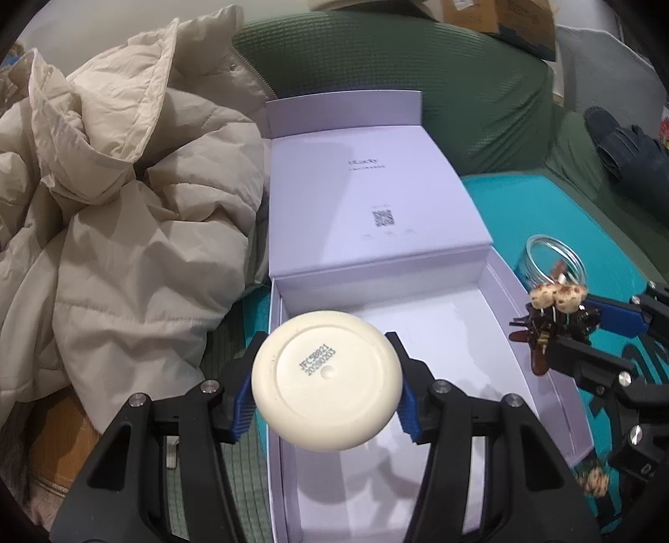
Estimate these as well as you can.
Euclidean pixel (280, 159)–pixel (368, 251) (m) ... 0.169
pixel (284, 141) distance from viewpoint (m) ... 0.319
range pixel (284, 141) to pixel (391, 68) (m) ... 0.207
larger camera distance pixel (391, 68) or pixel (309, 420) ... pixel (391, 68)
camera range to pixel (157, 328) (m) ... 0.155
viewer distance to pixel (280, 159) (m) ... 0.298
